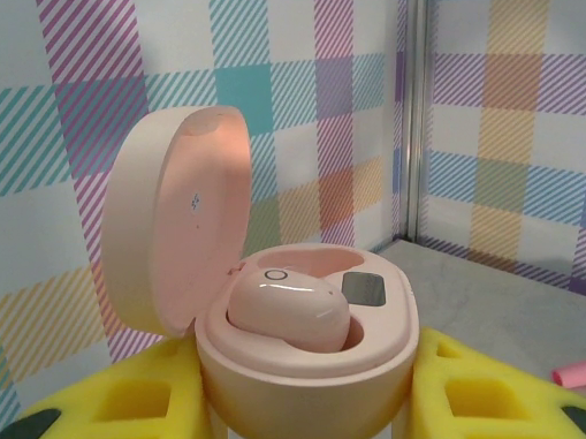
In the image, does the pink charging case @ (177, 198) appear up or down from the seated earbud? up
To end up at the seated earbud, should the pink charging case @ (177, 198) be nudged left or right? right
